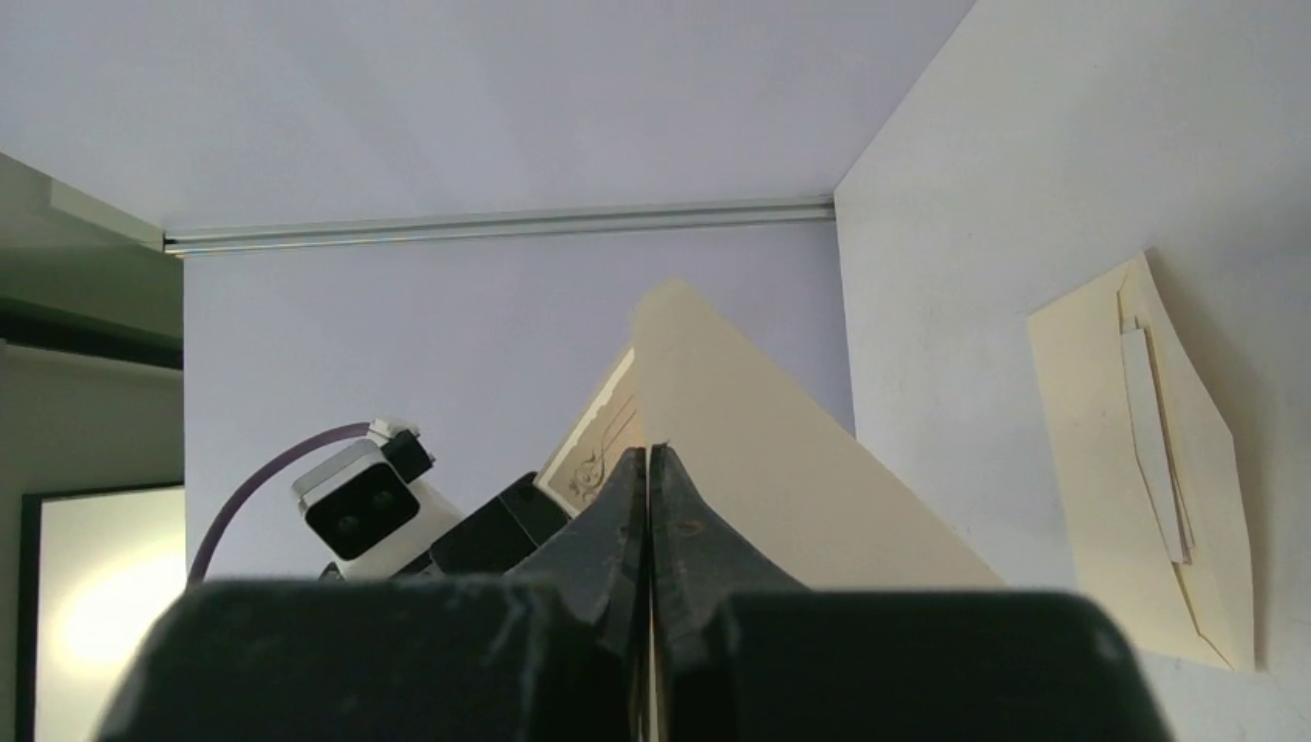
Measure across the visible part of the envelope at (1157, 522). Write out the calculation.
Real size ~ 21.8 cm
Opposite edges: (1108, 273), (1184, 658)
Size in the image = sqrt((1184 - 1108)**2 + (658 - 273)**2) = 392 px
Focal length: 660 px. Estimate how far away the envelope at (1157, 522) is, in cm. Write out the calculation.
Distance from the camera = focal length * real size / size in the image = 660 * 21.8 / 392 = 36.7 cm
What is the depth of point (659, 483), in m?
0.11
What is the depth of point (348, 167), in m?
0.76
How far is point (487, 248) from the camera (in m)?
0.96
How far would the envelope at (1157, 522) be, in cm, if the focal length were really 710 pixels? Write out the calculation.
Distance from the camera = focal length * real size / size in the image = 710 * 21.8 / 392 = 39.5 cm
